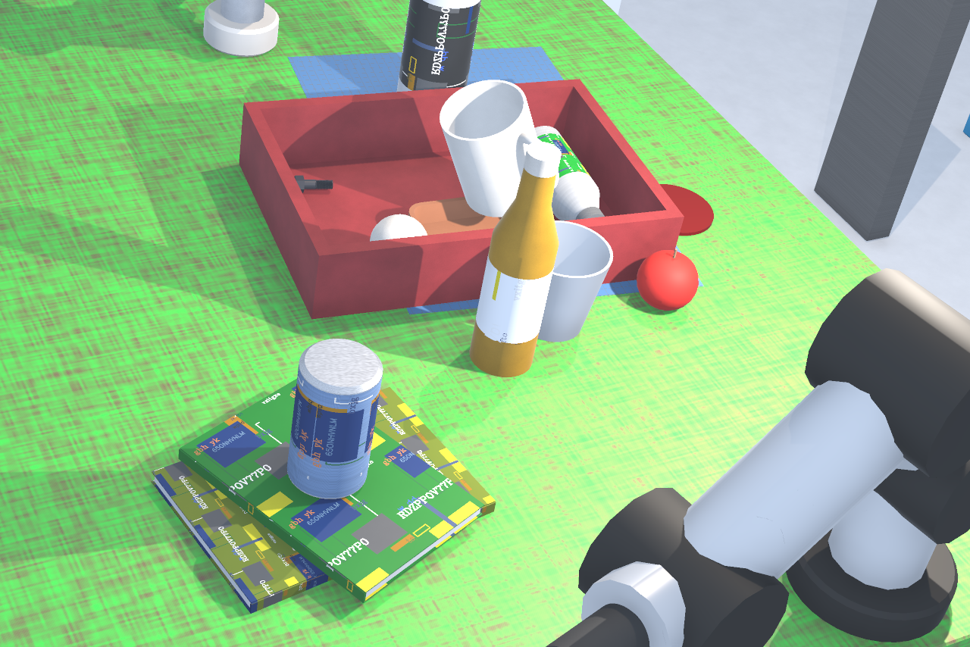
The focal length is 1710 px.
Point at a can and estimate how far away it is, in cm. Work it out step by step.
Pixel: (333, 418)
Opposite edges: (324, 497), (344, 340)
Apparent size = √((344 − 324)² + (497 − 340)²) = 158 px
Actual size ≈ 13.2 cm
Distance from the camera = focal length × actual size ÷ apparent size = 1710 × 13.2 ÷ 158 = 142.9 cm
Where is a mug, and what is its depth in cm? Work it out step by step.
Pixel: (492, 155)
Opposite edges: (453, 161), (535, 133)
Apparent size = √((535 − 453)² + (161 − 133)²) = 87 px
Actual size ≈ 8.8 cm
Distance from the camera = focal length × actual size ÷ apparent size = 1710 × 8.8 ÷ 87 = 173.0 cm
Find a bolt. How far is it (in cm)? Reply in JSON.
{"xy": [313, 183], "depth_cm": 174.9}
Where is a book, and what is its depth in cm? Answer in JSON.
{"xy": [335, 529], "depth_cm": 136.3}
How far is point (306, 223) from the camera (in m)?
1.59
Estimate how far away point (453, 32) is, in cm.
181.9
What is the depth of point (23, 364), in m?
1.49
